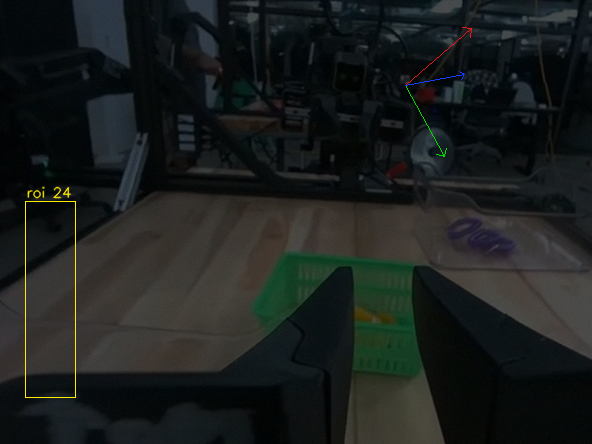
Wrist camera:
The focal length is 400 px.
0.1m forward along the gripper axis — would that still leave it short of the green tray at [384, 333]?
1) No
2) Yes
2
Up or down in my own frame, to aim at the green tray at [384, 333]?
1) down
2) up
1
